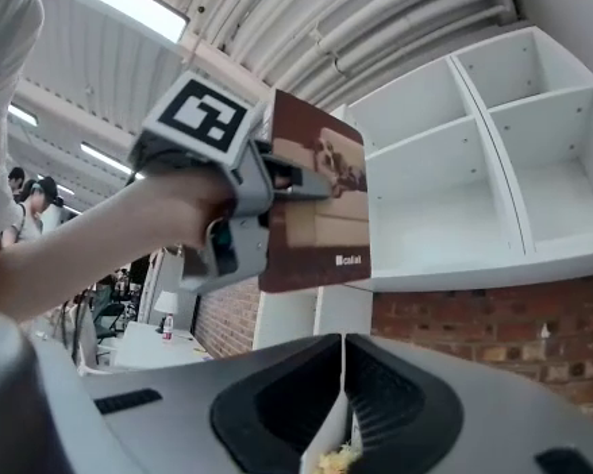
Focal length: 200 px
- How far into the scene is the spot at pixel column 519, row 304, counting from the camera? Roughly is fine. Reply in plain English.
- The distance between the lens and the spot at pixel column 519, row 304 is 12in.
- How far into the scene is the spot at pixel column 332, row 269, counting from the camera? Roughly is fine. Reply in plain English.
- The distance between the lens and the spot at pixel column 332, row 269 is 9in.
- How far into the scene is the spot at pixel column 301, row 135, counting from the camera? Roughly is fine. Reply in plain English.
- The distance between the lens and the spot at pixel column 301, row 135 is 9in.
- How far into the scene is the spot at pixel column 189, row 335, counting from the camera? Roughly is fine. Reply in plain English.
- The distance between the lens and the spot at pixel column 189, row 335 is 70in.
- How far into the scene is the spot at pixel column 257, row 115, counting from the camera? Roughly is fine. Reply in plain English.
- The distance between the lens and the spot at pixel column 257, row 115 is 59in.
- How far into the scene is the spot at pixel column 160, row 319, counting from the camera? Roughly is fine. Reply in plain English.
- The distance between the lens and the spot at pixel column 160, row 319 is 82in.
